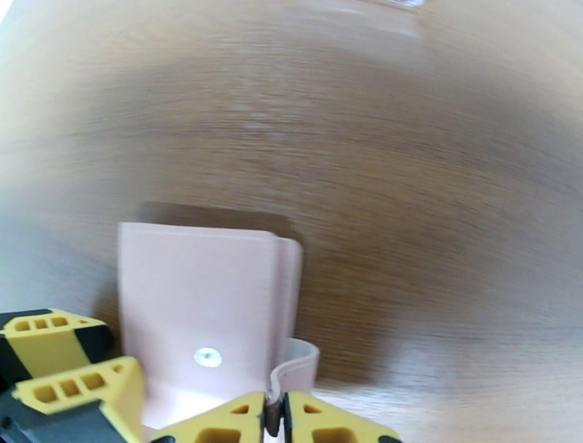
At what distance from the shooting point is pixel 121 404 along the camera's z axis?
8.7 centimetres

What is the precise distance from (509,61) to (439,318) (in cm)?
13.5

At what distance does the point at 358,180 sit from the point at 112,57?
162mm

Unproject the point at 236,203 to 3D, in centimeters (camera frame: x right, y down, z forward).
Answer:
(-2.2, -1.5, 12.8)

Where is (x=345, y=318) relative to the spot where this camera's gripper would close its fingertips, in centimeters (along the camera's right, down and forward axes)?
(2.2, -1.7, 3.3)

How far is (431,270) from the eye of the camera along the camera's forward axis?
116mm

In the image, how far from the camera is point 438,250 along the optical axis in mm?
115

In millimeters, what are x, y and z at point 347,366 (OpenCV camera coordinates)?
(26, 55, 124)

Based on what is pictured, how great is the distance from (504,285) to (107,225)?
197mm

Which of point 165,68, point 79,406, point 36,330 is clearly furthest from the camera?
point 165,68

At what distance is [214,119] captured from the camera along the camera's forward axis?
128 millimetres

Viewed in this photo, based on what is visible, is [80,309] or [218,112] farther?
[80,309]

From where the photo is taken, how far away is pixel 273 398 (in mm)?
84

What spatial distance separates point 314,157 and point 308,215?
0.02 m

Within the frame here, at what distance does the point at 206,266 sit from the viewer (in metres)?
0.12

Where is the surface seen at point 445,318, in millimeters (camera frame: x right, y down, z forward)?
(68, 34, 116)

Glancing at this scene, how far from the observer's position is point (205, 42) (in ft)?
0.41

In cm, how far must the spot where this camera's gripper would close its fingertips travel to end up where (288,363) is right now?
2.0

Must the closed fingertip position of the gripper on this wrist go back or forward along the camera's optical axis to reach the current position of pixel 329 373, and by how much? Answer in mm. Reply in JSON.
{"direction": "forward", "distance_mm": 36}

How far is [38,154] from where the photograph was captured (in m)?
0.15

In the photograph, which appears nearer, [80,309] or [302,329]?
[302,329]

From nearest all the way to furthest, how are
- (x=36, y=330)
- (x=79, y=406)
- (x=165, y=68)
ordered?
1. (x=79, y=406)
2. (x=36, y=330)
3. (x=165, y=68)

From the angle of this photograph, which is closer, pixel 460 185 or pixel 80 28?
pixel 460 185

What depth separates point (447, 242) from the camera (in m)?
0.11

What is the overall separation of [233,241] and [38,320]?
109 mm

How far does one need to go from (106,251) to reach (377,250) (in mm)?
134

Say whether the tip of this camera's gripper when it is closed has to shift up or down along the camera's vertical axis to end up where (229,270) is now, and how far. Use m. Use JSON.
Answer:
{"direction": "up", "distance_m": 0.037}
